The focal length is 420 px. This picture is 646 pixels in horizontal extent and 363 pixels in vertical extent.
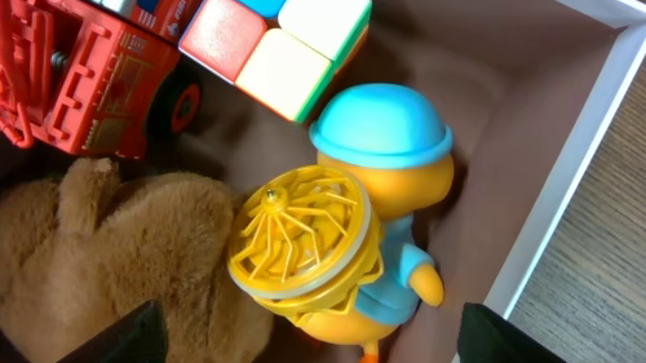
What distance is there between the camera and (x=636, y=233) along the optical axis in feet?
0.630

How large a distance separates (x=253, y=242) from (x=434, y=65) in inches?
4.49

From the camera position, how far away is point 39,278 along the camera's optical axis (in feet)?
0.459

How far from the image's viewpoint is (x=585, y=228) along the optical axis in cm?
19.3

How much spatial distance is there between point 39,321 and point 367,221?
0.377 ft

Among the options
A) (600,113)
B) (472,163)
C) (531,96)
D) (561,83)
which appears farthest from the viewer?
(472,163)

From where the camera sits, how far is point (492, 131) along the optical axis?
17.8 cm

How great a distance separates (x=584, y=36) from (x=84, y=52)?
0.505 ft

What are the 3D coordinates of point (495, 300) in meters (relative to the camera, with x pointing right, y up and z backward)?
(0.048, -0.033, -0.119)

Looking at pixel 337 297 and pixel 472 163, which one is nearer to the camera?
pixel 337 297

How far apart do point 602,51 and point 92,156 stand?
16.8cm

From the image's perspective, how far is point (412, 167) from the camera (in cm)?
14.9

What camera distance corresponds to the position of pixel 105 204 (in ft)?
0.447

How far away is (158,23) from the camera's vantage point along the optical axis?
0.144m

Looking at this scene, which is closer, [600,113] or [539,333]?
[600,113]

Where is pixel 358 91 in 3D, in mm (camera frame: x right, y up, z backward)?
(13, 34, -156)

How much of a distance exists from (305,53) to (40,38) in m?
0.086

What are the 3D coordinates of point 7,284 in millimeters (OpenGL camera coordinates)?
(-112, -37, -146)

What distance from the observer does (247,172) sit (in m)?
0.200

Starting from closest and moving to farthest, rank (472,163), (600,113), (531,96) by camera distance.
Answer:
1. (600,113)
2. (531,96)
3. (472,163)

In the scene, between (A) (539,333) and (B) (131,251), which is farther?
(A) (539,333)

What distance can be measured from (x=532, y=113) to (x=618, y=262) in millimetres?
102

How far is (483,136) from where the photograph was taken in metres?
0.188
